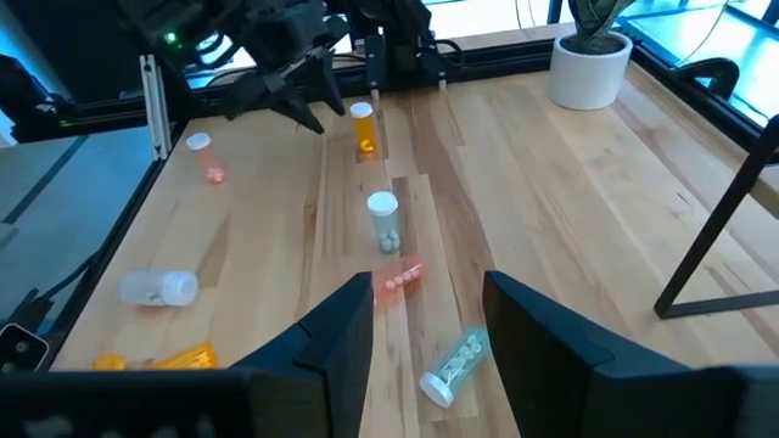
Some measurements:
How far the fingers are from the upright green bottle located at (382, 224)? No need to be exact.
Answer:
About 260 millimeters
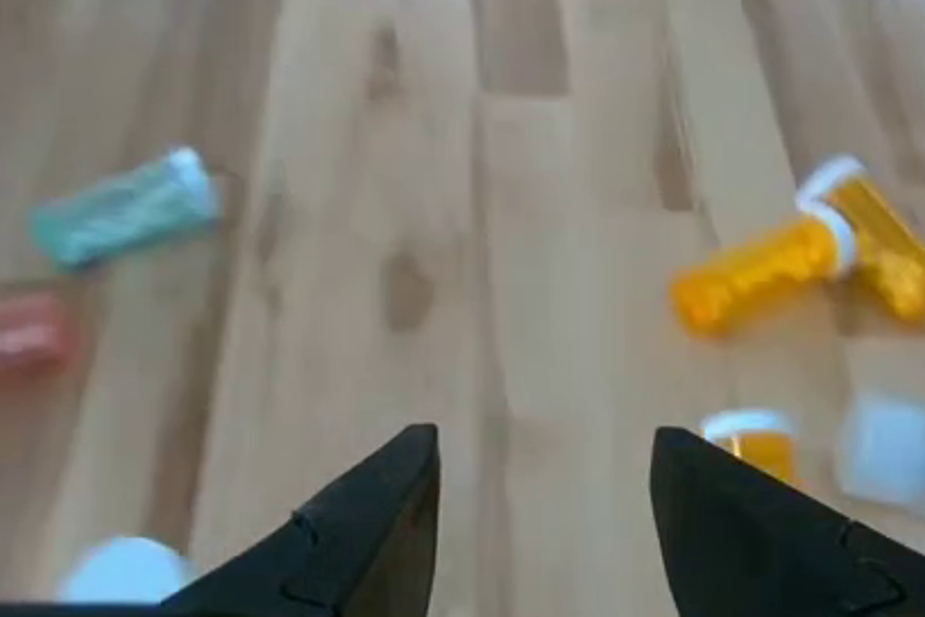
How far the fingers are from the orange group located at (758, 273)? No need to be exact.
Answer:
About 177 millimeters
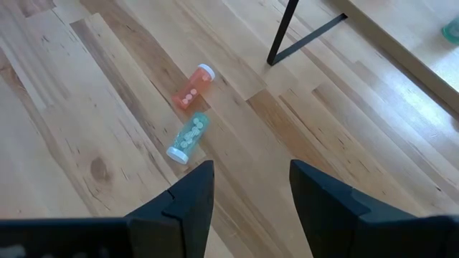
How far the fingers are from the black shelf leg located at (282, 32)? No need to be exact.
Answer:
About 238 millimeters
